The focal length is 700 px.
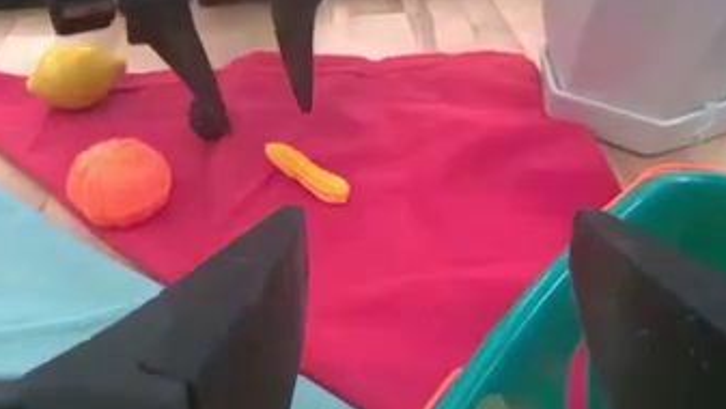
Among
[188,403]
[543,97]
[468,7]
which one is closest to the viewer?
[188,403]

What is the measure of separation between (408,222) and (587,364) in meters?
0.14

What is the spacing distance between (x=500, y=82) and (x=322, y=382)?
0.26 metres

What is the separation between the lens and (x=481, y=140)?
0.41 m

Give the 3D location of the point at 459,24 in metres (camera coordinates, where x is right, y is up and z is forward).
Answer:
(0.078, 0.145, 0.552)

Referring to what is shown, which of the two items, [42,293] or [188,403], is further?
[42,293]

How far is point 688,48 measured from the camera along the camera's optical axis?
14.62 inches

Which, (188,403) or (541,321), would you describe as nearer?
(188,403)

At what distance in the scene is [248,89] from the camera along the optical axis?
46.9cm

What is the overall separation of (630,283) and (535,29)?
1.608ft

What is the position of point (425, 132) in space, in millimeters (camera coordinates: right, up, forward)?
(38, 45, 427)

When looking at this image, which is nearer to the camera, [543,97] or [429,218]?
[429,218]

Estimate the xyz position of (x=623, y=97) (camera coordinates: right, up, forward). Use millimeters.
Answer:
(153, 63, 404)

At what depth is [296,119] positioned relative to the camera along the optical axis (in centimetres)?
44.5

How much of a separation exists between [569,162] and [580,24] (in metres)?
0.08

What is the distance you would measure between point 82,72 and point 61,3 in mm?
131

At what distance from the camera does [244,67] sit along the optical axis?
48.7 cm

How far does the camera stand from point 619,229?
0.320 feet

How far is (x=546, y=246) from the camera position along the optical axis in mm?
353

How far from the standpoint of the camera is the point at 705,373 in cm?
7.1

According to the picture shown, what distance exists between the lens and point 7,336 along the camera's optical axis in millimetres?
323

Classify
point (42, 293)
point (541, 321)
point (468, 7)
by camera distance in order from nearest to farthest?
point (541, 321), point (42, 293), point (468, 7)

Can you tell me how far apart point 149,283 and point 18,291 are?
0.210 feet
